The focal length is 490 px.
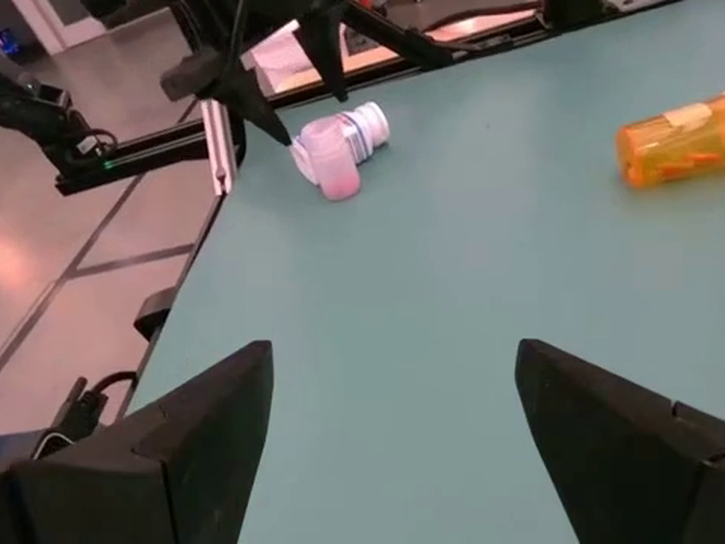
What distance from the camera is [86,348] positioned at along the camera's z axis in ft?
5.821

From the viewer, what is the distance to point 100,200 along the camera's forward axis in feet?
8.951

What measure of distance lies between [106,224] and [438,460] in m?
2.638

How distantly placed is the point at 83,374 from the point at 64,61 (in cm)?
490.8

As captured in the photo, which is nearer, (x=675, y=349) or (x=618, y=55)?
(x=675, y=349)

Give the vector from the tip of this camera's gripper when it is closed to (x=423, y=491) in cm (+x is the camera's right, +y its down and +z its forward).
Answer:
(2.0, 7.8, 10.7)

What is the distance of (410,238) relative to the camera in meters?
0.341

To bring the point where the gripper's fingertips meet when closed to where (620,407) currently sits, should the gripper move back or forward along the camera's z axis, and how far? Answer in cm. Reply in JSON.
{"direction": "back", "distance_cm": 3.6}

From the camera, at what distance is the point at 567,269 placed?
11.07 inches

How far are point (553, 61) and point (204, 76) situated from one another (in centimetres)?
31.4

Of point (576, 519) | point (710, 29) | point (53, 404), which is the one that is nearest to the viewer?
point (576, 519)

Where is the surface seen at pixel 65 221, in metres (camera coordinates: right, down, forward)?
(-1.657, -0.282, 2.659)

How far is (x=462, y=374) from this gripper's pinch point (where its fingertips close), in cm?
15.4

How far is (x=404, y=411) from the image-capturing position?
0.246m

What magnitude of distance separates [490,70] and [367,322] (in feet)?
1.049

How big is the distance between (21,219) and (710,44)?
3403mm

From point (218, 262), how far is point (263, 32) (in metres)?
0.189

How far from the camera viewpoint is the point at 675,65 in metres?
0.393

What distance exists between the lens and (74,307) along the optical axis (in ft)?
6.565

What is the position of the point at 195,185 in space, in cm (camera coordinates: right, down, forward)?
(-86.7, -45.0, 250.6)

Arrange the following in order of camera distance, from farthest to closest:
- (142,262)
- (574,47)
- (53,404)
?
1. (142,262)
2. (53,404)
3. (574,47)

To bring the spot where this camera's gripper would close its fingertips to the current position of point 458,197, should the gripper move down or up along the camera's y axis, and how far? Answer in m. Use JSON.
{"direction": "up", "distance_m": 0.073}

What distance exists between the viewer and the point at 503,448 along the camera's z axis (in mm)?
220

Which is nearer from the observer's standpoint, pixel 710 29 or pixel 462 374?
pixel 462 374

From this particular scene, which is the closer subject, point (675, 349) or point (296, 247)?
point (675, 349)

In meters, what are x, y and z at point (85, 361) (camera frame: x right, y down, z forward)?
(-1.003, 0.325, 1.725)

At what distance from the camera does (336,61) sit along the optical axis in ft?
1.404
